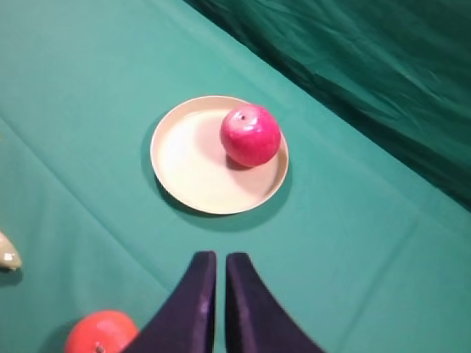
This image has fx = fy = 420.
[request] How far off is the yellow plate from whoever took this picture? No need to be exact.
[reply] 570 millimetres
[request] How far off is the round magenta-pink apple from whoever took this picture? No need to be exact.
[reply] 524 millimetres
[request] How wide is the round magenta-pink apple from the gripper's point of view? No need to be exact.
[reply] 75 millimetres
